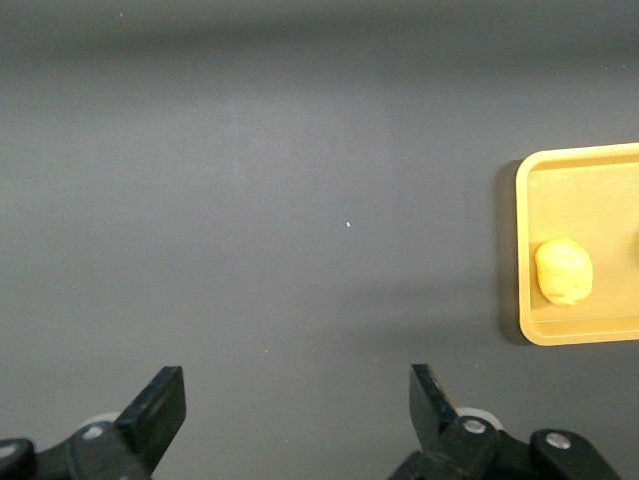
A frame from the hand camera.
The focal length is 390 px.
The potato at (563, 271) and pixel (127, 128) sit about 61.4 cm from each other.
The distance from the camera to pixel (381, 196) comes out to 53.8 cm.
The potato at (563, 271) is at a depth of 48.8 cm.
Relative to the camera, pixel (86, 377) sits at a depth of 57.8 cm.
